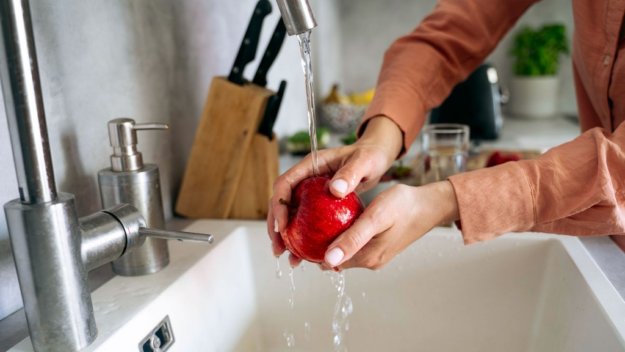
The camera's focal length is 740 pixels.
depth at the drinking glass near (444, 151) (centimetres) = 115
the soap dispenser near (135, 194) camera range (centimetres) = 81
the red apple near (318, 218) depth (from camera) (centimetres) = 73
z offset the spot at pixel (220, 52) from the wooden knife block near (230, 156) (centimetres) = 16
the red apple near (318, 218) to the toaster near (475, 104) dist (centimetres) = 90
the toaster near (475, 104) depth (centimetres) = 155
